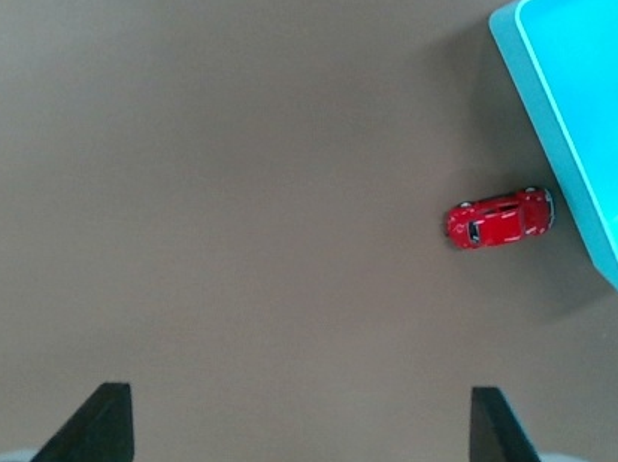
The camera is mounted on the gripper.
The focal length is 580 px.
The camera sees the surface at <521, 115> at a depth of 538 millimeters.
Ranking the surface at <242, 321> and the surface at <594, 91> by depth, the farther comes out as the surface at <242, 321>.
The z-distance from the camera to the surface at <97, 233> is 568 millimeters.
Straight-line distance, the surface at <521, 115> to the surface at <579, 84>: 59 millimeters.
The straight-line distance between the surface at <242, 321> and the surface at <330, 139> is 205 millimeters.
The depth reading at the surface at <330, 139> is 539 millimeters.
